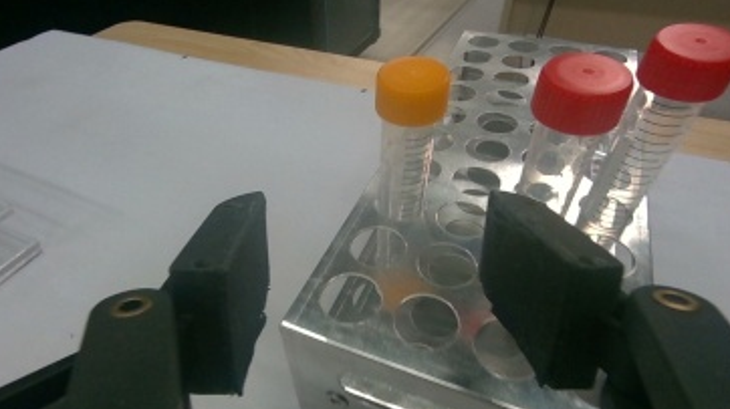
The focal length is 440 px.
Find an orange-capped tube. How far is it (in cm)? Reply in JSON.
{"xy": [414, 79], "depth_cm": 12.1}
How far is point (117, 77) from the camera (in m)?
0.416
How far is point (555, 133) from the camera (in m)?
0.108
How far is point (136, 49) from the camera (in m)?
0.463
